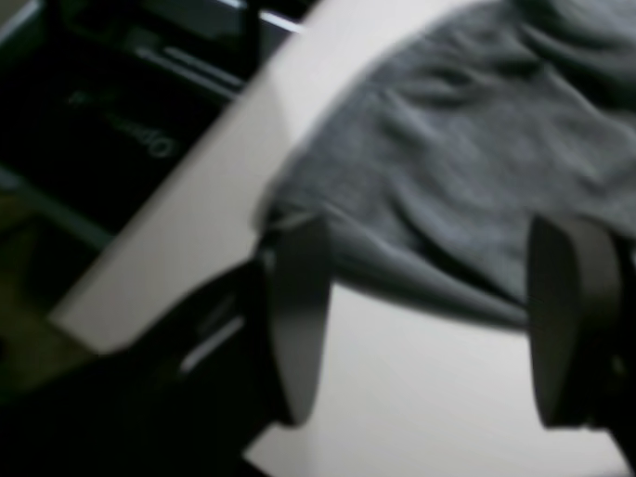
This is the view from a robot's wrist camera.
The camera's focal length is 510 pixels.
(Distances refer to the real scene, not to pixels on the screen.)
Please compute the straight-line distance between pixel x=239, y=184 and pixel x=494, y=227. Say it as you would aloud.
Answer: One hundred fifty-six millimetres.
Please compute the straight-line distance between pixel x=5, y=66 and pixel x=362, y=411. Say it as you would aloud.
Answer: One thousand one hundred forty-three millimetres.
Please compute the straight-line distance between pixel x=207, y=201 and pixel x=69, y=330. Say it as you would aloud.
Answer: One hundred one millimetres.
